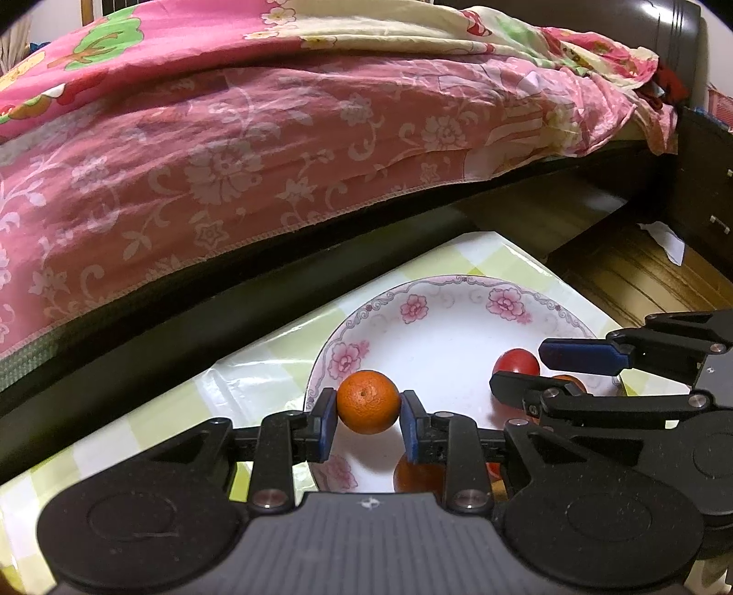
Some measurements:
Q1. From this vantage point, how far off is the white plate located at column 435, row 330?
[a] 0.396 metres [b] 0.713 metres [c] 1.283 metres [d] 0.220 metres
A1. [d] 0.220 metres

Q2. what is distance of the bed located at column 229, row 160 to the camera
[a] 0.081 metres [b] 0.163 metres [c] 0.329 metres
A2. [b] 0.163 metres

Q3. the depth at the green-checked cloth located at column 183, row 412?
[a] 0.187 metres [b] 0.087 metres
A3. [a] 0.187 metres

Q4. What's the distance from my viewpoint to the point at column 208, row 319?
[a] 0.134 metres [b] 0.198 metres
A4. [b] 0.198 metres

Q5. Which of the two, the point at column 106, row 210 or the point at column 358, row 197, is further from the camera?
[a] the point at column 106, row 210 [b] the point at column 358, row 197
A5. [b] the point at column 358, row 197

Q6. Okay, the tomato located at column 516, row 362 versus the point at column 180, row 473: which one's closer to the camera?
[a] the point at column 180, row 473 [b] the tomato located at column 516, row 362
A6. [a] the point at column 180, row 473

Q7. How far into the scene is the point at column 583, row 89, counting from the camera?
[a] 0.478 metres [b] 0.330 metres
A7. [b] 0.330 metres

